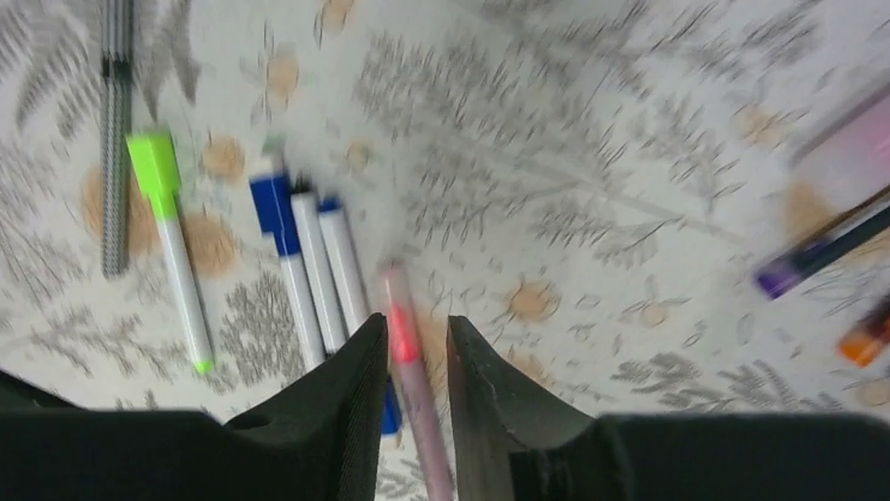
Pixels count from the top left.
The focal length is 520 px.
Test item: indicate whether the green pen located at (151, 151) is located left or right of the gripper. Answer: Looks like left.
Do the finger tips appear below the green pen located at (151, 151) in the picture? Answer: Yes.
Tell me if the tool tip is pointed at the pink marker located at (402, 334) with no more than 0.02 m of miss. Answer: No.
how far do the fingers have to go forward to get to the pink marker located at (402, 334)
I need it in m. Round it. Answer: 0.03 m in the pointing direction.
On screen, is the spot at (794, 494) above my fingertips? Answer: No.
